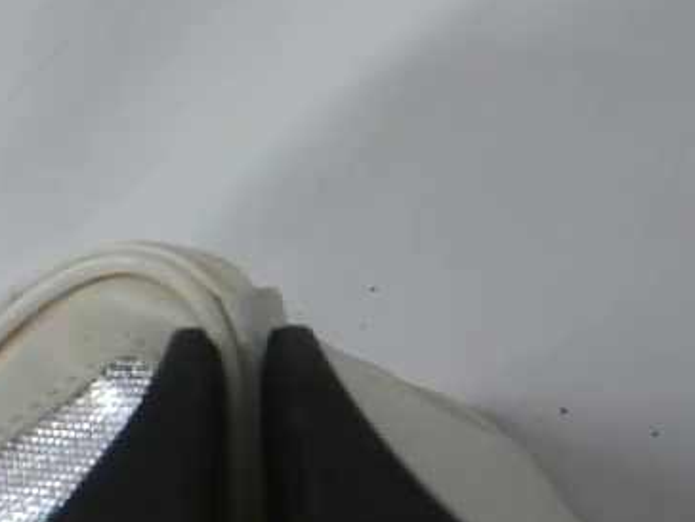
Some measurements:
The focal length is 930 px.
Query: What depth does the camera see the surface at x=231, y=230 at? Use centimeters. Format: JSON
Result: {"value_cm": 28.9}
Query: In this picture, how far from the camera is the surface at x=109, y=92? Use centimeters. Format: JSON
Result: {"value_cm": 33.4}
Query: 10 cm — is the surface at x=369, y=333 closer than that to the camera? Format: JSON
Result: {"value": false}
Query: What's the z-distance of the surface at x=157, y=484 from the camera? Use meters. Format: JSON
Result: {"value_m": 0.082}
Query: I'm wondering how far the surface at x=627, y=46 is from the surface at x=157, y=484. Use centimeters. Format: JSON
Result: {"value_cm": 20.3}
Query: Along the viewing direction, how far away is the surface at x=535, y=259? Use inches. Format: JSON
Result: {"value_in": 9.6}
